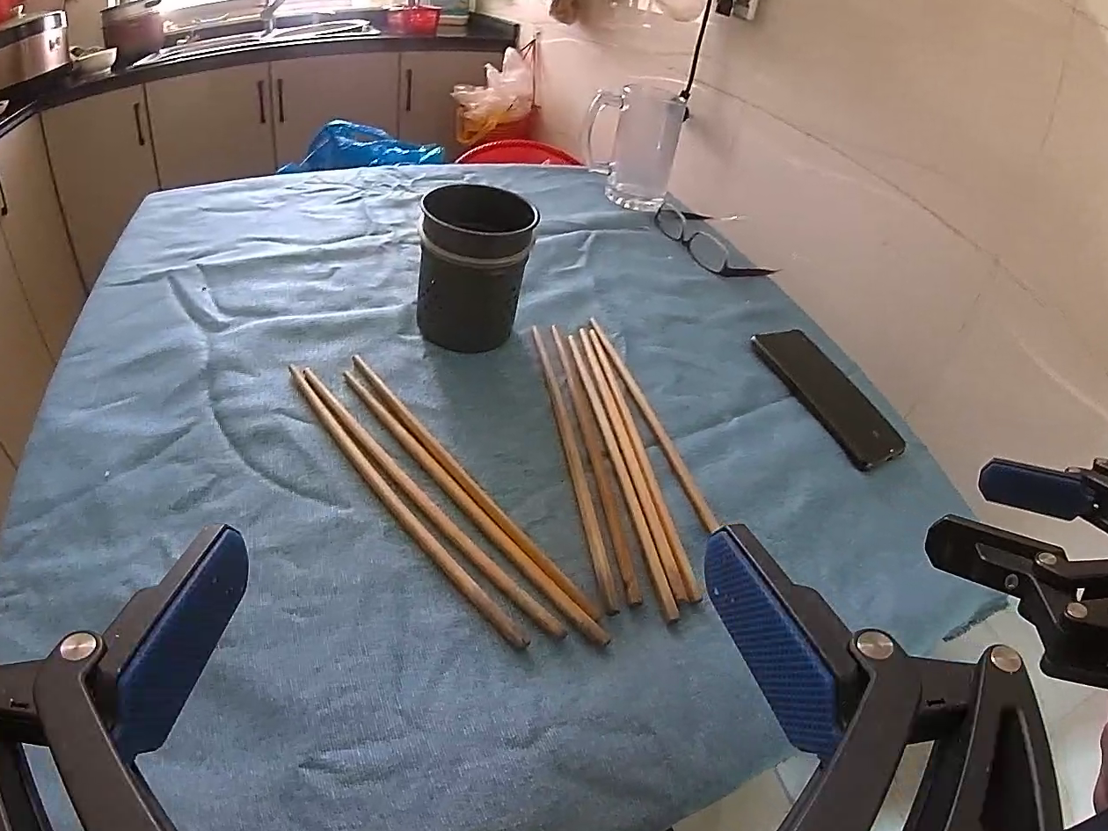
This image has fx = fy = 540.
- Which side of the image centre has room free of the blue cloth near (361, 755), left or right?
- right
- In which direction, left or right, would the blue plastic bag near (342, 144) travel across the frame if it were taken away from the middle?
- left
